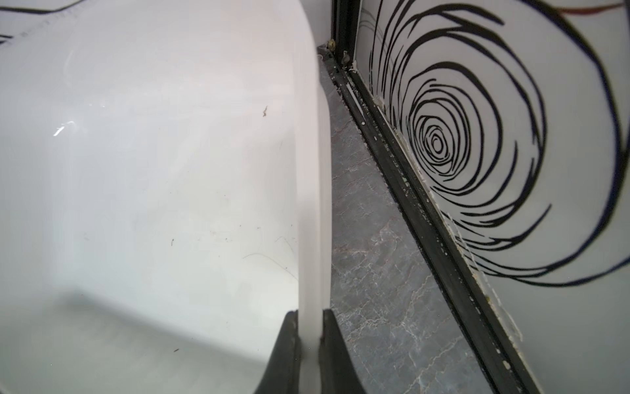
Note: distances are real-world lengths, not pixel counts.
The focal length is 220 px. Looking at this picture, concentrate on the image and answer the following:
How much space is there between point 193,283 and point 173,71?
143 mm

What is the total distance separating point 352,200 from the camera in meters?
0.26

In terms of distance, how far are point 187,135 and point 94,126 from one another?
9.1cm

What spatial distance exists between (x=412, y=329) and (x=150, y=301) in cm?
23.6

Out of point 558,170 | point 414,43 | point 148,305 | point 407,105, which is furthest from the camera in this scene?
point 407,105

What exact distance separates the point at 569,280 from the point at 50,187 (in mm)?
423

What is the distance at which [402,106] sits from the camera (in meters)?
0.29

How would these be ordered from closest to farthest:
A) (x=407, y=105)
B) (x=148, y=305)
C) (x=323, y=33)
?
(x=148, y=305) → (x=407, y=105) → (x=323, y=33)

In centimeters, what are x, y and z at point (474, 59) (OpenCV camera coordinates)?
(13.3, -10.1, 17.5)

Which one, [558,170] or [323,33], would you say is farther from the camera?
[323,33]

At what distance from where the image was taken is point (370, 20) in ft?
0.95

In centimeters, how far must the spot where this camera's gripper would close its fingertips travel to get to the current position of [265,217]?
6.7

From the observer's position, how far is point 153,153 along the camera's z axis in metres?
0.17

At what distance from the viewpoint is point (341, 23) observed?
31.4 cm

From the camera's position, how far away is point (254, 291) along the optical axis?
0.15 metres

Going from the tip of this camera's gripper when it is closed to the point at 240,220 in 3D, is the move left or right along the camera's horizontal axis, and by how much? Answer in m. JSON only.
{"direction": "left", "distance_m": 0.047}

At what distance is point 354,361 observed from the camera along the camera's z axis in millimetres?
215

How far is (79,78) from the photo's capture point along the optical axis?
170 millimetres

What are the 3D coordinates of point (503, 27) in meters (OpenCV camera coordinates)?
(0.132, -0.106, 0.148)

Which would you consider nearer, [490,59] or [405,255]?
[490,59]

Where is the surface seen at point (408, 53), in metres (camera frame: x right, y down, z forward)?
(0.112, -0.148, 0.245)

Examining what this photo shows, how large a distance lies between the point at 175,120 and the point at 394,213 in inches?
8.94

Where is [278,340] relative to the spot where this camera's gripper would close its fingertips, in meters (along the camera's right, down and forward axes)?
(-0.011, -0.005, -0.021)

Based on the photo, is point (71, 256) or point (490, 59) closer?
point (490, 59)

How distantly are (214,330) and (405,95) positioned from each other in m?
0.31

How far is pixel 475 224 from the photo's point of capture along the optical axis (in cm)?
23.7

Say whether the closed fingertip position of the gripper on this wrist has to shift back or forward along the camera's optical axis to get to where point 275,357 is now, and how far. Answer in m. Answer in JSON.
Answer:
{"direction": "back", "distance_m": 0.028}
